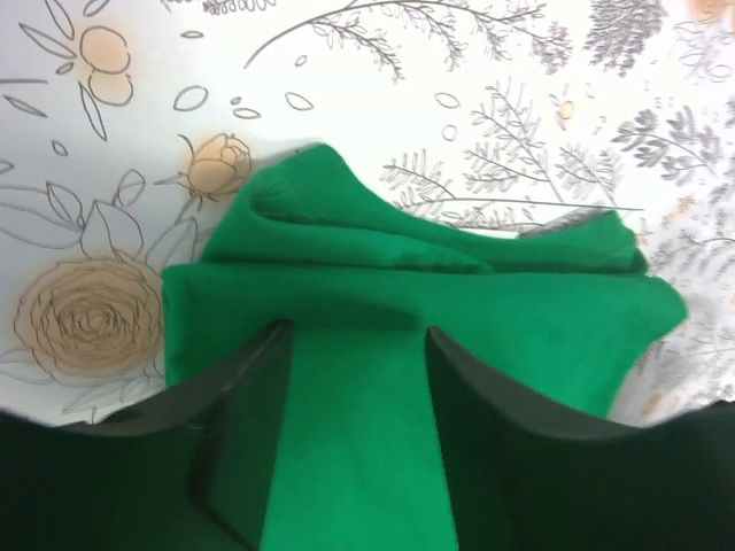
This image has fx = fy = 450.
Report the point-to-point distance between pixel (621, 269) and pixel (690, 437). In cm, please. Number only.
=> 22.2
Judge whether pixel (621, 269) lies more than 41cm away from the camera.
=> no
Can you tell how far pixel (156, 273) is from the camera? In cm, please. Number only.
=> 13.3
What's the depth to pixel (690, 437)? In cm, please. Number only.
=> 3.3
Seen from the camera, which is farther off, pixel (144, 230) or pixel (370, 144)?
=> pixel (370, 144)
